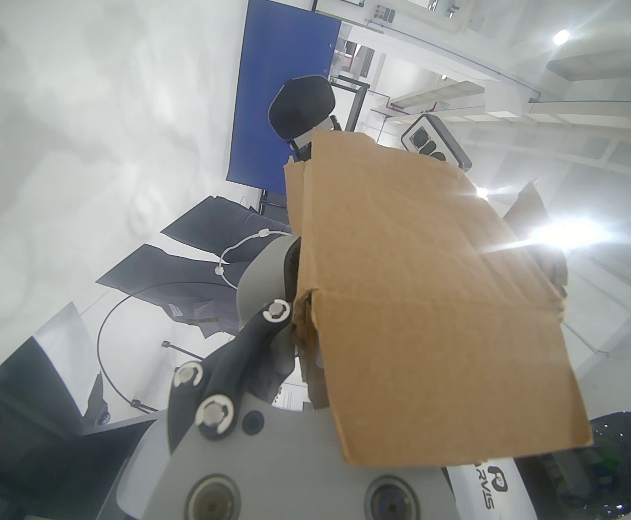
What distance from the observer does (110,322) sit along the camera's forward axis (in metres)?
1.261

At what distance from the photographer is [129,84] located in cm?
20.3

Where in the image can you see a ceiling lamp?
(556, 234)

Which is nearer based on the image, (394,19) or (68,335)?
(68,335)

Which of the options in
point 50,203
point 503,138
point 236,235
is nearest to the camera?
point 50,203

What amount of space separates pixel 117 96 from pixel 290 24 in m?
0.468

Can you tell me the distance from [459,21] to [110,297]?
7.233 meters

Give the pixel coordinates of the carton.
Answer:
(419, 305)

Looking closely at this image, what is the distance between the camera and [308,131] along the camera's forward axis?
0.693 feet

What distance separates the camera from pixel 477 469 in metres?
0.296

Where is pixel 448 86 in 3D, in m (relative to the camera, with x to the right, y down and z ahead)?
(3.426, -4.194, 5.434)

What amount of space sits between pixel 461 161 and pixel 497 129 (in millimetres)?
7588

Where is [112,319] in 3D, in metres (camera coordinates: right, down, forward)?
(-1.082, 0.332, 1.265)

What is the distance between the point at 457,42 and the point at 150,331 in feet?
23.692

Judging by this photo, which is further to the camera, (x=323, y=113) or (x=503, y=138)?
(x=503, y=138)

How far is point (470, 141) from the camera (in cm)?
605.5

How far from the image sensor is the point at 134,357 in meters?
1.558

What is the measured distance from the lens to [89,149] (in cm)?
18.1

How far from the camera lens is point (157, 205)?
0.993 ft
